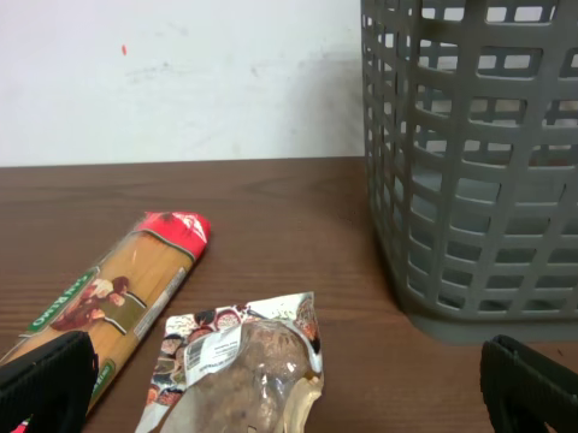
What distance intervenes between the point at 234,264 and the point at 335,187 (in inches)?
8.15

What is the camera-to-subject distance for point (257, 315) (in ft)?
0.937

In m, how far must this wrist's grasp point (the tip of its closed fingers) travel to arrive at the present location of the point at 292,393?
0.162

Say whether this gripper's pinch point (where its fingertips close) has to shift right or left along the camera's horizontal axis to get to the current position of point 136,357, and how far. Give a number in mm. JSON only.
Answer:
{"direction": "left", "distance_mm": 116}

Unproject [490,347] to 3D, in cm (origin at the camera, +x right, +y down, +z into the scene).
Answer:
(4.7, 3.1, 9.1)

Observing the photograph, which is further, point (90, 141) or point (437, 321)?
point (90, 141)

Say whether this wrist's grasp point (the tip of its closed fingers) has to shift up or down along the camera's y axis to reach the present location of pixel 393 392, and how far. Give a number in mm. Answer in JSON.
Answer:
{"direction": "down", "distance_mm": 89}

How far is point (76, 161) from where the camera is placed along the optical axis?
0.619m

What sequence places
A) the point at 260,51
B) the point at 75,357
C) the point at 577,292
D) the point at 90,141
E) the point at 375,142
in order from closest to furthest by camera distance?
the point at 75,357, the point at 577,292, the point at 375,142, the point at 260,51, the point at 90,141

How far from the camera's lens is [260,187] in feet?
1.786

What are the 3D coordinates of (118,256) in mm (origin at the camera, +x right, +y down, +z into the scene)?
(-151, 36, 347)

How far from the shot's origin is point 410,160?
9.43 inches

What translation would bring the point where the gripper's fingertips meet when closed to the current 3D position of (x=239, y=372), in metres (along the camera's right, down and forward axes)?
(-0.031, 0.066, 0.154)

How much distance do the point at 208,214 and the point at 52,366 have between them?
1.335 feet

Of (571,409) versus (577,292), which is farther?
(577,292)

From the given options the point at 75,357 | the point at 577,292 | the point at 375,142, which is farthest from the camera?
the point at 375,142

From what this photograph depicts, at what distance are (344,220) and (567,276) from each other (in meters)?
0.246

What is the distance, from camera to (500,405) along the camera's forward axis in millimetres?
87

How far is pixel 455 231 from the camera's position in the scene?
23.6cm

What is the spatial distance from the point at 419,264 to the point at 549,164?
106 millimetres

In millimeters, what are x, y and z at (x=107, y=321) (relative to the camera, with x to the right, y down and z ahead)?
(-132, 77, 285)

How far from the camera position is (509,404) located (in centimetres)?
8.3

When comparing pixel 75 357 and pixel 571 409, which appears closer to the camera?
pixel 571 409

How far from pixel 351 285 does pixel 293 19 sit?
365mm

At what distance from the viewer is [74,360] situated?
0.285 feet

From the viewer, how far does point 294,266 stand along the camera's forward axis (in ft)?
1.286

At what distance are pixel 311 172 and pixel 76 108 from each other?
1.177 ft
